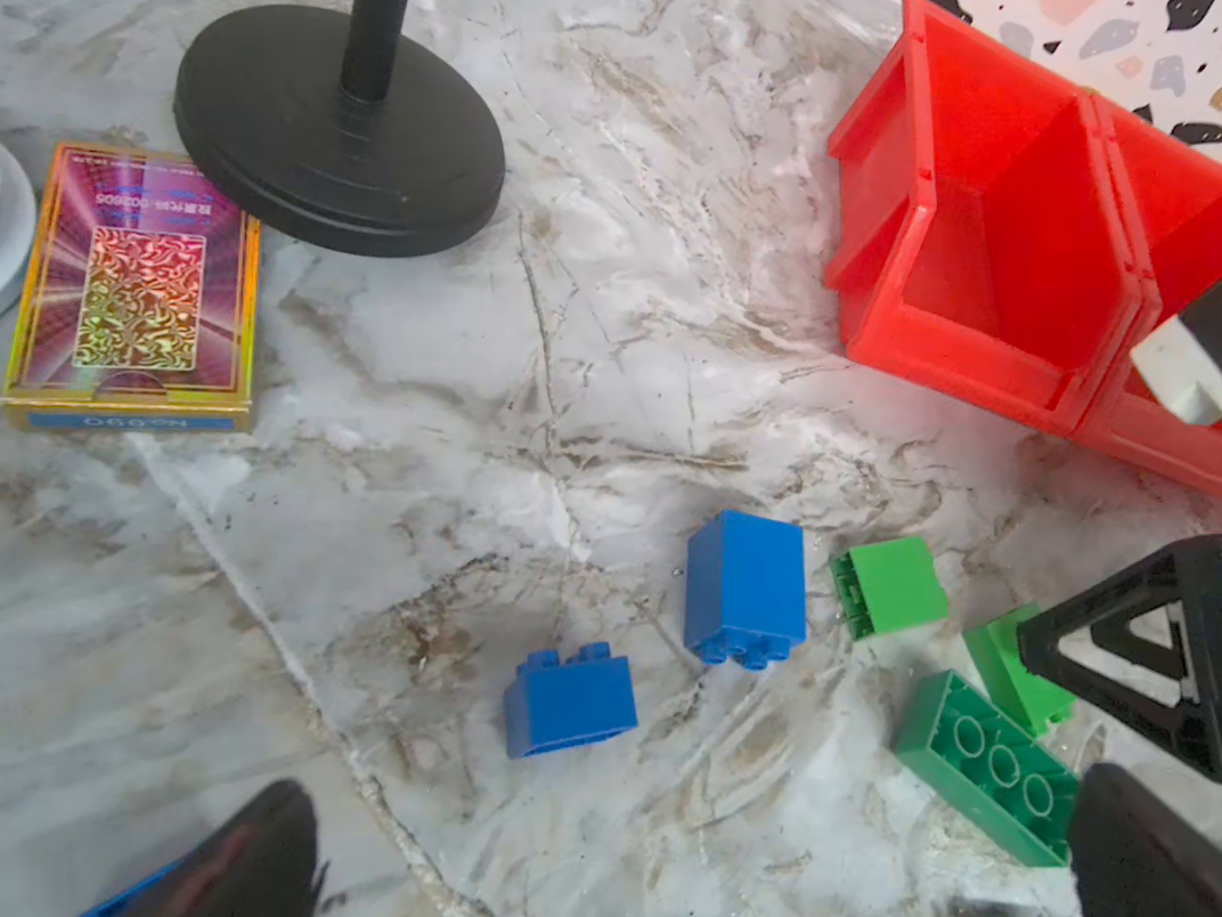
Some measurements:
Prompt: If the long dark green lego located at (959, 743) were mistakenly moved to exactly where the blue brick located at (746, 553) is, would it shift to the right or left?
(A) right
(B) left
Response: B

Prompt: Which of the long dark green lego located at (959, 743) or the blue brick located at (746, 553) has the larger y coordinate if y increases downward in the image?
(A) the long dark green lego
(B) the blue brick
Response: A

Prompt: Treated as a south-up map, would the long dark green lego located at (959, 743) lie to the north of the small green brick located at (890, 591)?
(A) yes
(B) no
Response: A

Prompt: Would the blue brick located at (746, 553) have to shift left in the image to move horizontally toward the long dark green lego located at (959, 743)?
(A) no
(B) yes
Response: A

